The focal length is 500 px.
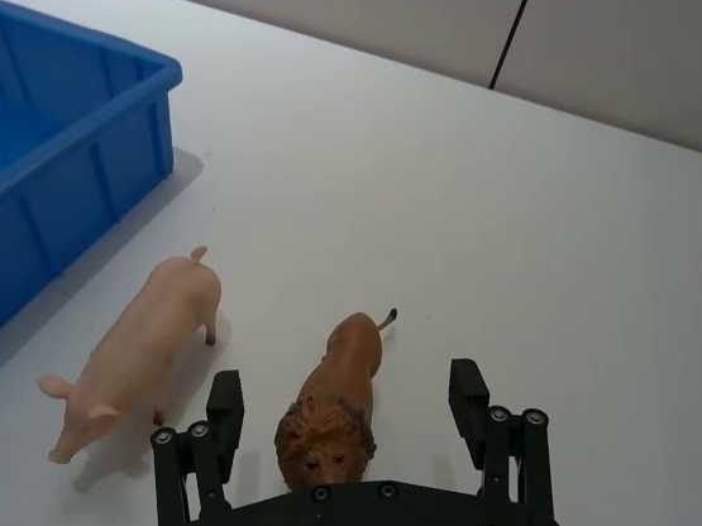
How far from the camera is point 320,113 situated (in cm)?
39.6

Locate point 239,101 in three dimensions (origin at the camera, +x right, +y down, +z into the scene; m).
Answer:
(-0.089, -0.128, 0.390)

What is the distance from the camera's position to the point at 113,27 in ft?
1.46

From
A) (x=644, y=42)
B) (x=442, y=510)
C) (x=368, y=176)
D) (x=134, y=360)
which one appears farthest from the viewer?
(x=644, y=42)

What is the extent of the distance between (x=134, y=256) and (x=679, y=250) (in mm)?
350

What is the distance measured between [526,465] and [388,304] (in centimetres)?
13.9

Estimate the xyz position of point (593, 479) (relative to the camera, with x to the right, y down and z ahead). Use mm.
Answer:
(106, 95, 223)

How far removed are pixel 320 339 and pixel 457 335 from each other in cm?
7.3

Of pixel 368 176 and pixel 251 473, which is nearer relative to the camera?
pixel 251 473

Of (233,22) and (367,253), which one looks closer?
(367,253)

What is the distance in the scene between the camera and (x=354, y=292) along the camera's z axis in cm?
27.4

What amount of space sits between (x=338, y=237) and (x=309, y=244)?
19 millimetres

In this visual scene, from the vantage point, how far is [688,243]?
0.35 metres

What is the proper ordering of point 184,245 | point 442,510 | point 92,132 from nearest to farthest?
1. point 442,510
2. point 92,132
3. point 184,245

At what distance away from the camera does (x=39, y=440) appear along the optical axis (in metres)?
0.20

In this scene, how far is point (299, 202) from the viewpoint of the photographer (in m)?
0.32

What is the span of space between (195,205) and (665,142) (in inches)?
16.25

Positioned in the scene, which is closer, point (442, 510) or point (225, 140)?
point (442, 510)

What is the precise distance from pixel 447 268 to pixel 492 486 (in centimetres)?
17.8

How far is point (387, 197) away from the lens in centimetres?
33.6

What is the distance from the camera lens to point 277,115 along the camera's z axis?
0.39m

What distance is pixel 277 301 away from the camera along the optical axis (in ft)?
0.86

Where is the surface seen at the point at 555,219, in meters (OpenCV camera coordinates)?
(0.141, -0.030, 0.348)
